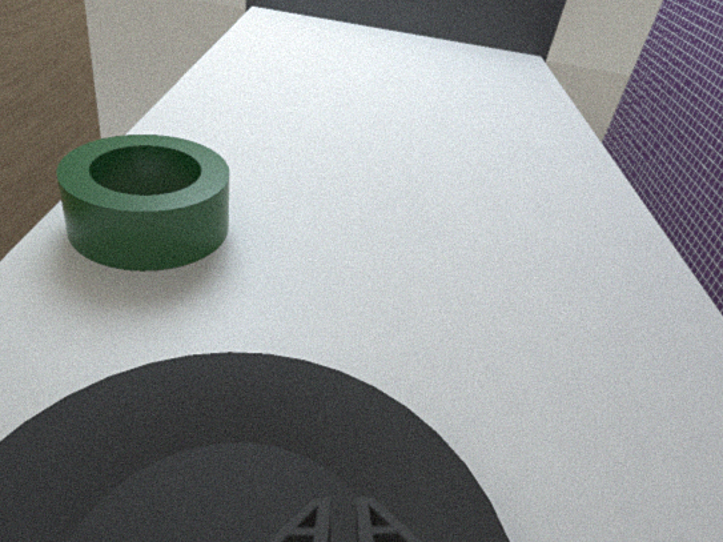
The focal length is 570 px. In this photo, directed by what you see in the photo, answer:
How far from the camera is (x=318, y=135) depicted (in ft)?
2.021

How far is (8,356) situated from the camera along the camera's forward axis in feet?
1.031

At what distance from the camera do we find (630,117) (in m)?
1.047

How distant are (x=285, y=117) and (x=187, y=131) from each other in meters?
0.116

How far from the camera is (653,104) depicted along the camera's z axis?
974 mm

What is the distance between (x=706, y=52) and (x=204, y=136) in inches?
29.16

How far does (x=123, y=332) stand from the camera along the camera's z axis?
34.2 centimetres

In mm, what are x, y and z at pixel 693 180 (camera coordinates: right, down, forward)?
(476, -130, 828)

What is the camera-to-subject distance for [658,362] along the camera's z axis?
0.398 meters

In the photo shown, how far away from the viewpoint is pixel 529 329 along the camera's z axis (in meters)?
0.405

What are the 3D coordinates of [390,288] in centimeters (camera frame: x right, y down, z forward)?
(2.1, 1.3, 41.8)

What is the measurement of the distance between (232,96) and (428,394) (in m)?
0.468

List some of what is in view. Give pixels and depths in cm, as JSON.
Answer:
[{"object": "plate", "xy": [187, 496], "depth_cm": 26.2}]

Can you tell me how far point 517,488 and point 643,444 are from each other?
93 millimetres

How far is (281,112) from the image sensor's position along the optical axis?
25.61 inches
